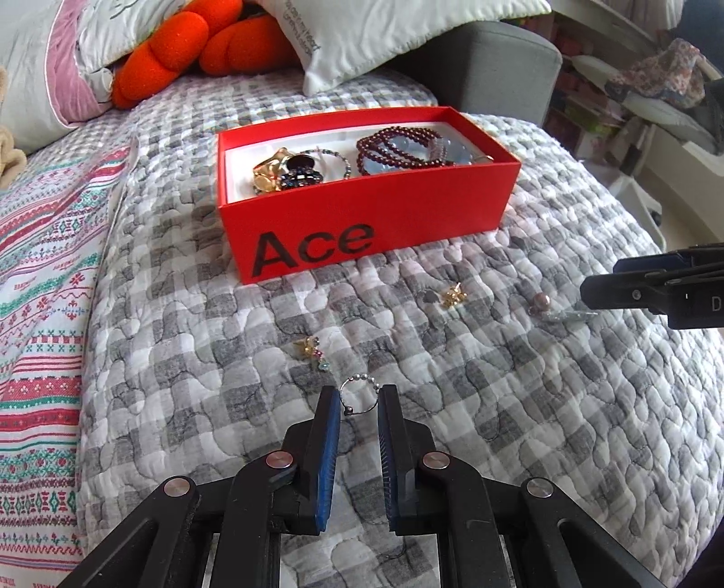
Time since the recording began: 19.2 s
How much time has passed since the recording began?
19.2 s have passed since the recording began.

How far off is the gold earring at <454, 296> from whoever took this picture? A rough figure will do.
Close to 184 mm.

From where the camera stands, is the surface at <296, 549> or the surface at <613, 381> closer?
The surface at <296, 549> is closest.

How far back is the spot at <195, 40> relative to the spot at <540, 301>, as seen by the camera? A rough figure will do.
About 253 mm.

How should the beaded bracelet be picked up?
Gently, without pulling on the string.

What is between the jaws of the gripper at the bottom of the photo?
A small, thin ring-shaped piece of jewellery is at the tips of the jaws.

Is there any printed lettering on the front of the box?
Yes, there is.

